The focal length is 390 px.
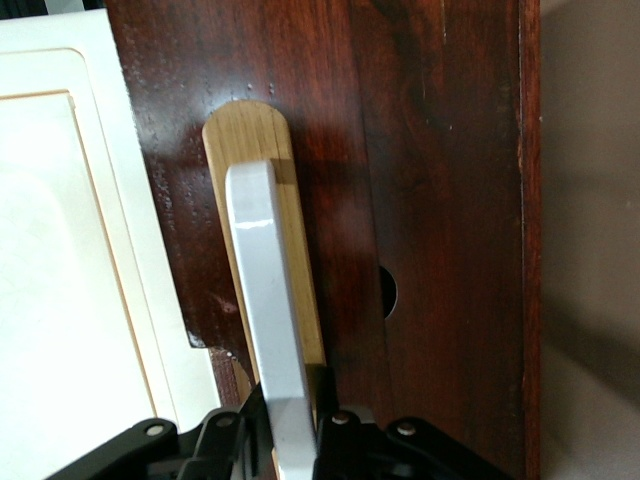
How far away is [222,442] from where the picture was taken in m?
0.103

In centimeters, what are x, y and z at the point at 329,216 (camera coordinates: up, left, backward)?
(1.1, -0.2, -14.9)

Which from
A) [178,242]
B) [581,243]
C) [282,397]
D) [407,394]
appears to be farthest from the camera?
[407,394]

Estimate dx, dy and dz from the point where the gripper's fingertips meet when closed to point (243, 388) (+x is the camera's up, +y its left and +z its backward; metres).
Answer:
(-0.038, 0.038, -0.081)

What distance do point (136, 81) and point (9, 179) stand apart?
0.405ft

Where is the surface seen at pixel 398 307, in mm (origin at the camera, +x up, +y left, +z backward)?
(-37, -46, -234)

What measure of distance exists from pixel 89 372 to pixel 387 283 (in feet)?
0.616

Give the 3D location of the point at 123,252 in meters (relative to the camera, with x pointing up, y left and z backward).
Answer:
(-0.004, 0.112, -0.218)

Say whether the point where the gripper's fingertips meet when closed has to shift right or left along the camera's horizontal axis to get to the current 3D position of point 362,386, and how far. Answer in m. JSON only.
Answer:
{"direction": "right", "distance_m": 0.029}

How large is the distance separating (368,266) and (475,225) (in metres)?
0.103

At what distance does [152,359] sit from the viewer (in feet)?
0.766

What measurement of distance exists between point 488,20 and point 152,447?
23.6cm

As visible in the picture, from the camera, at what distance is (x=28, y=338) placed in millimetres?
226

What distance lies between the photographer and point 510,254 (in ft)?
0.759

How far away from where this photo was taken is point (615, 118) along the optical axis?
166mm

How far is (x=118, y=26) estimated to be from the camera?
0.131m

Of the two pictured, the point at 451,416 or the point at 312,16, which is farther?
the point at 451,416

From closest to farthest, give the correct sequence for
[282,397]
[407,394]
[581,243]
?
[282,397] → [581,243] → [407,394]

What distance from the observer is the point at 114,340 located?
0.230 meters

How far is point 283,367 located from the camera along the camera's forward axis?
0.126m

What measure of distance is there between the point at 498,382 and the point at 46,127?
11.91 inches

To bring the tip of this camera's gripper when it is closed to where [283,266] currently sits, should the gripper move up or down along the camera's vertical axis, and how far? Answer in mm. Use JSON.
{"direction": "up", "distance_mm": 46}

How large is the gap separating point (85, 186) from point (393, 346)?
0.652 ft

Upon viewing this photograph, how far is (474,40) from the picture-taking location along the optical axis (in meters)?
0.202

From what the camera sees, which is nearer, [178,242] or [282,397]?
[282,397]

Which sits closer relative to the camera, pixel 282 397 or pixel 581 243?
pixel 282 397

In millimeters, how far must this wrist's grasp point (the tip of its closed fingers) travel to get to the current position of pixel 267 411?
34
